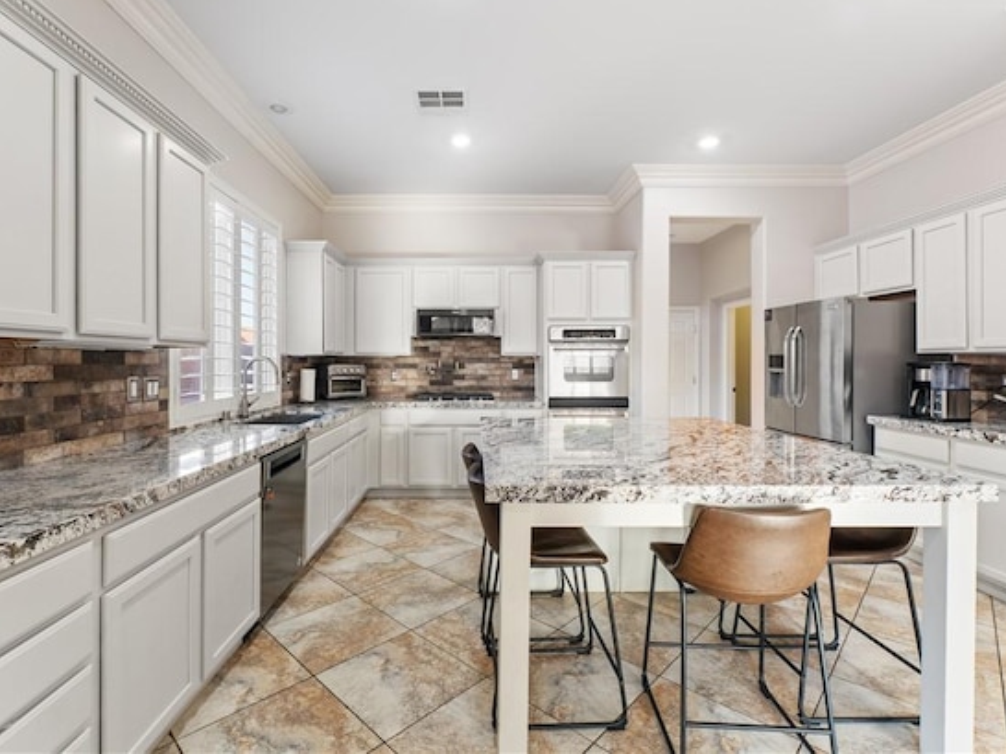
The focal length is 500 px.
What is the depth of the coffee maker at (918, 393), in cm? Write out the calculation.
Edge pixels: (920, 361), (919, 418)
Physical span: about 37.7 cm
Span in the image = sqrt((920 - 919)^2 + (418 - 361)^2) = 57 px
Depth = focal length * physical span / span in the image = 500 * 37.7 / 57 = 330.7 cm
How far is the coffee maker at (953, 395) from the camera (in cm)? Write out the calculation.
Edge pixels: (950, 362), (950, 421)
Physical span: about 37.3 cm
Span in the image = 421 - 362 = 59 px
Depth = focal length * physical span / span in the image = 500 * 37.3 / 59 = 316.1 cm
